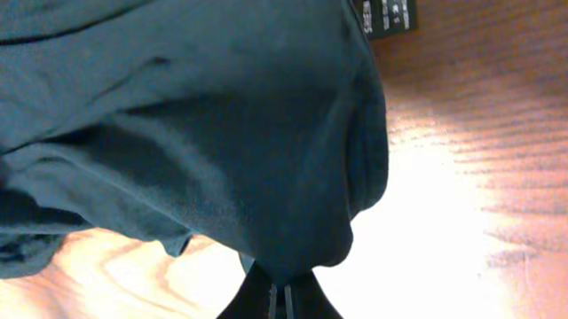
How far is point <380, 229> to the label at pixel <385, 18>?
10.9 centimeters

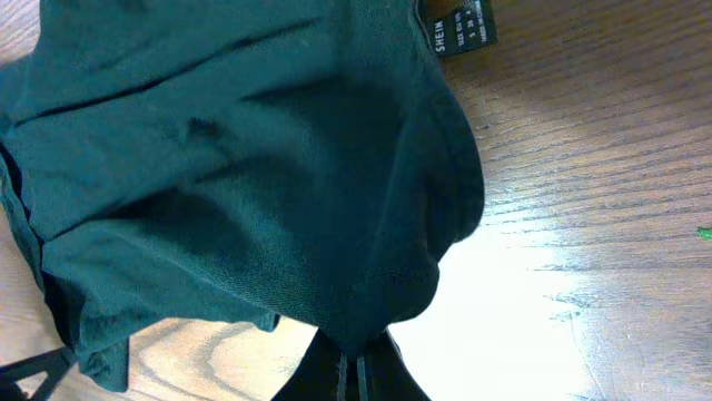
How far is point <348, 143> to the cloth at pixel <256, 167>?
6.5 centimeters

